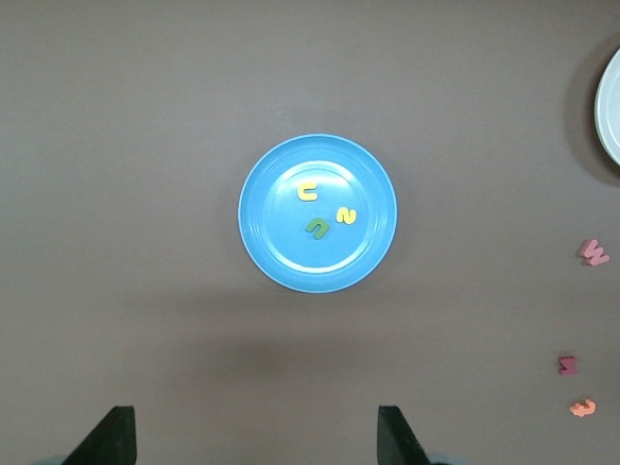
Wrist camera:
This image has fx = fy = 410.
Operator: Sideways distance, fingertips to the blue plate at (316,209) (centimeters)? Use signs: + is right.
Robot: 5.2
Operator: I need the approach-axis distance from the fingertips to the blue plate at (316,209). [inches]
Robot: 14.8
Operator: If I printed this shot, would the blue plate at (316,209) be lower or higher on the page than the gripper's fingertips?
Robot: higher
